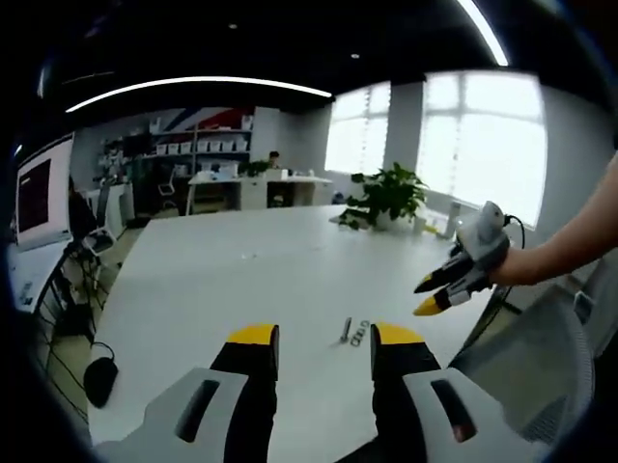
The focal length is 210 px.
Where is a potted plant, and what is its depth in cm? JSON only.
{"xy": [393, 195], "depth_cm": 94.8}
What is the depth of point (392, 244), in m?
0.857
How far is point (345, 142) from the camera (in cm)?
370.8
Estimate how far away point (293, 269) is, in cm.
58.5
